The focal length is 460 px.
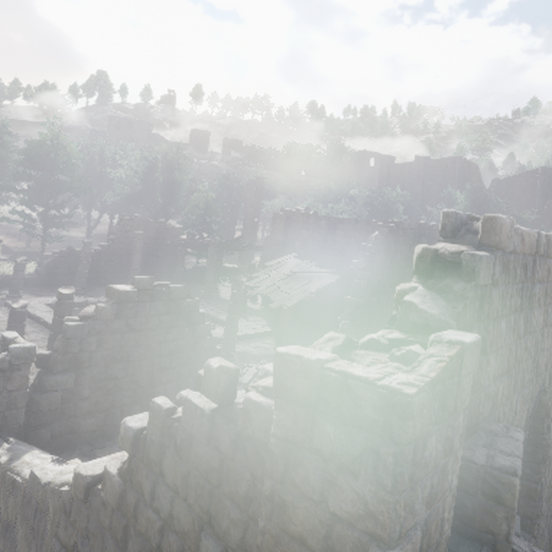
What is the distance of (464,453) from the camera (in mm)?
5239

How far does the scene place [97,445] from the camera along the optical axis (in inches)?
515

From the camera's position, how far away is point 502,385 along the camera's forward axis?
6.34 meters

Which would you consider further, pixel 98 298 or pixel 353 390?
pixel 98 298

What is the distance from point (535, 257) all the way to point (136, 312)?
10234 millimetres

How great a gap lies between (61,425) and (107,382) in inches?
53.2

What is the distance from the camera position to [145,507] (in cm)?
646

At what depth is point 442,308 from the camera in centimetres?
469

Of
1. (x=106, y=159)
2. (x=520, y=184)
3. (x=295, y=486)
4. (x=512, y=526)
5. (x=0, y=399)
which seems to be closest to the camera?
(x=295, y=486)

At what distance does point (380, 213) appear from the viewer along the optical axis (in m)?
42.4

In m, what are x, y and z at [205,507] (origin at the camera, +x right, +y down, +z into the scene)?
(-0.72, 2.46, 5.56)

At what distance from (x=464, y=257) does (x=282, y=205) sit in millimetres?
65316

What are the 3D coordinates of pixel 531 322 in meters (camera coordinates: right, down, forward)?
(4.08, 0.73, 7.21)

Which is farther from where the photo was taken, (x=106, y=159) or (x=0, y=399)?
(x=106, y=159)

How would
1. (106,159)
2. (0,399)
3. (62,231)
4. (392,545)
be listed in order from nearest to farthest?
1. (392,545)
2. (0,399)
3. (106,159)
4. (62,231)

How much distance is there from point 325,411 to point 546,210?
4147 cm

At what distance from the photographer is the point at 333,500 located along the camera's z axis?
12.8 ft

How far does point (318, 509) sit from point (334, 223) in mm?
25358

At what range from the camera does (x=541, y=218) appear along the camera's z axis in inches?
1515

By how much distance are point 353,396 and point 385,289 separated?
782 inches

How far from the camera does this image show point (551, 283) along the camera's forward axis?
7821 mm

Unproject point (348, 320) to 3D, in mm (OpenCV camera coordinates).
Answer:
(3426, 1900, 21471)

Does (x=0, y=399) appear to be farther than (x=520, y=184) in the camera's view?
No
